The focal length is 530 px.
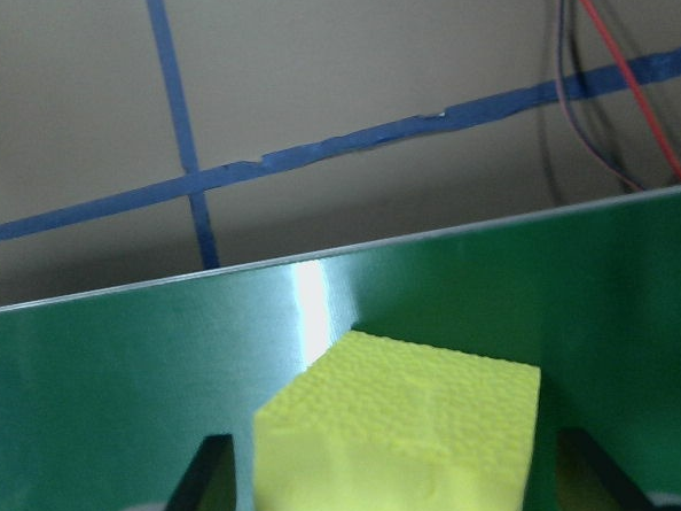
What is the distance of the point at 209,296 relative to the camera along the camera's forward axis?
180 millimetres

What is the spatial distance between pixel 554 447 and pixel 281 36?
0.632 feet

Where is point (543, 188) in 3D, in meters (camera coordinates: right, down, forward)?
(0.081, -0.026, 0.208)

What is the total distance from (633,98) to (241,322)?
0.164 meters

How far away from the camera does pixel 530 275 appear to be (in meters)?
0.147

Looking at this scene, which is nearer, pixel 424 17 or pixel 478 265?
pixel 478 265

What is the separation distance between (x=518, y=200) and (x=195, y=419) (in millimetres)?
149

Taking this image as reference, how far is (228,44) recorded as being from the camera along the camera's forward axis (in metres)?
0.241

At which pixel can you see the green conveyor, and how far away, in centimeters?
(122, 366), 19.6 centimeters

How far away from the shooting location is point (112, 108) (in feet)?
0.871

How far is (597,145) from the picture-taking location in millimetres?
200

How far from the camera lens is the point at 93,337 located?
19.8 cm

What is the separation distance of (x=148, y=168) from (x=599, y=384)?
21.9cm

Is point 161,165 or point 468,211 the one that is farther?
point 161,165

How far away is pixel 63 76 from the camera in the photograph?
10.72 inches

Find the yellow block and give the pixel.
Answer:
[401,435]

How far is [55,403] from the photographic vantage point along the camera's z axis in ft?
0.685

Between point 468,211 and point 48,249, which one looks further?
point 48,249

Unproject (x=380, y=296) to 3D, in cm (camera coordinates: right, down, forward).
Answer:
(1.2, 1.3, 16.2)
